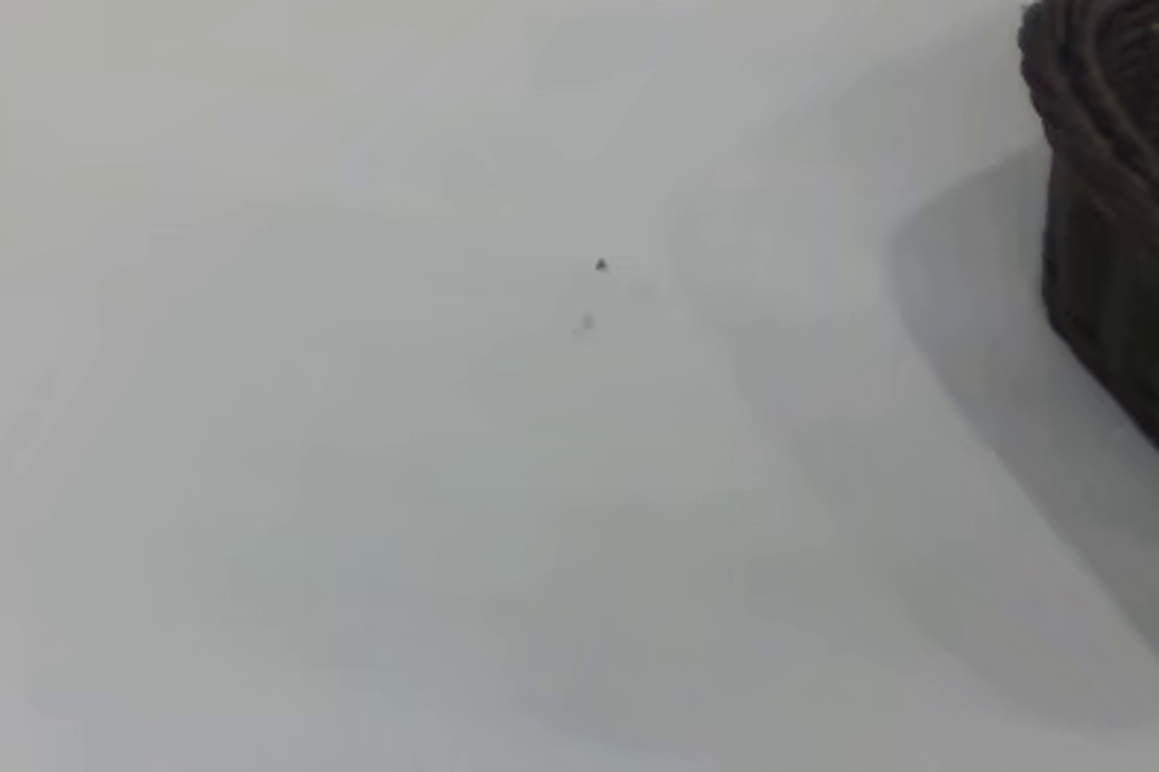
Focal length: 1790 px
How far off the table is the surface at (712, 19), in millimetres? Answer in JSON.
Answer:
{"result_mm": 0}
